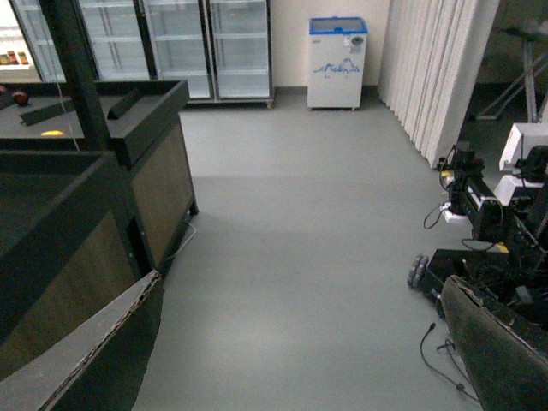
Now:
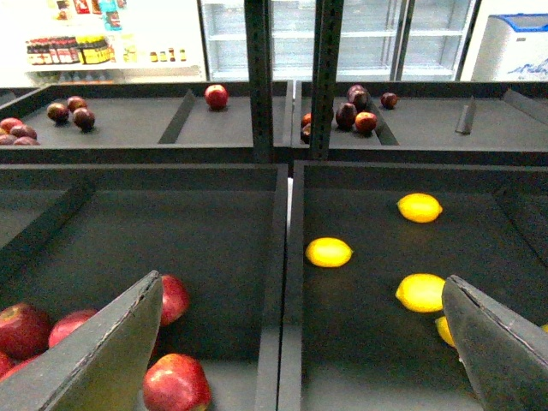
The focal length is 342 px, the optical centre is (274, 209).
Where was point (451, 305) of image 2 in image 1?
on the gripper
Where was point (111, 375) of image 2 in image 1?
on the gripper
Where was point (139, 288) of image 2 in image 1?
on the gripper
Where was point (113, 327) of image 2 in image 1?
on the gripper
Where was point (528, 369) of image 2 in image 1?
on the gripper
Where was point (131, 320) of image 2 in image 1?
on the gripper
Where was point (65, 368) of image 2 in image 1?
on the gripper
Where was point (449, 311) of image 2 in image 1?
on the gripper
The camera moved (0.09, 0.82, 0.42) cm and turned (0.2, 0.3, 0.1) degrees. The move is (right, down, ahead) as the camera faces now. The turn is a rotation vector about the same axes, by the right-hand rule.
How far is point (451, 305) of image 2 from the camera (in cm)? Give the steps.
Same point in image 1: it moves with the camera, so can't triangulate
Depth by eye: about 9.7 cm
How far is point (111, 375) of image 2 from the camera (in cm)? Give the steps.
Same point in image 1: it moves with the camera, so can't triangulate
Depth by eye: about 7.4 cm
